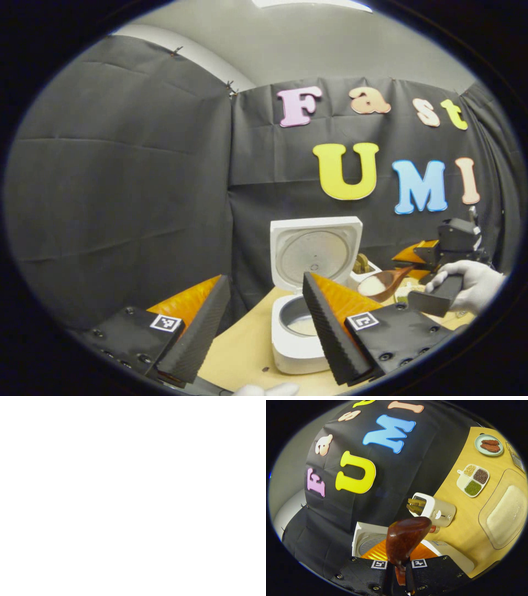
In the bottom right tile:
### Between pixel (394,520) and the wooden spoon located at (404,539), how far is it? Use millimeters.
They're about 668 millimeters apart.

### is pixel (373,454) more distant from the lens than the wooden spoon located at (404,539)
yes

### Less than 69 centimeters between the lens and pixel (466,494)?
yes

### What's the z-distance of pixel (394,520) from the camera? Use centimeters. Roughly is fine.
It's roughly 70 centimeters from the lens.

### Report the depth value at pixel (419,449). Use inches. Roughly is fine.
I'd estimate 19 inches.

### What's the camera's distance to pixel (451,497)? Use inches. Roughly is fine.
Estimated at 17 inches.

